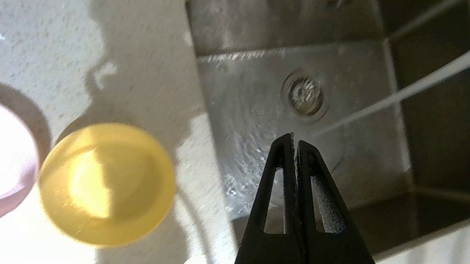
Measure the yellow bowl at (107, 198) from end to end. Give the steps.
Physical size ≈ 12.1 cm
Opposite edges: (102, 123), (111, 246)
Apparent size = √((111 - 102)² + (246 - 123)²) = 123 px
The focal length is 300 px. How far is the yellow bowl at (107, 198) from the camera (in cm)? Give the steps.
Depth = focal length × physical size / apparent size = 300 × 12.1 / 123 = 29.5 cm
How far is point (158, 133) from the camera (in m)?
0.349
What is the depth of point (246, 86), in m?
0.626
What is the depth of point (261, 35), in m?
0.549
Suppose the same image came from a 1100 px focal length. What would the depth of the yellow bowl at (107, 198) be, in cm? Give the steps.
Depth = focal length × physical size / apparent size = 1100 × 12.1 / 123 = 108.2 cm
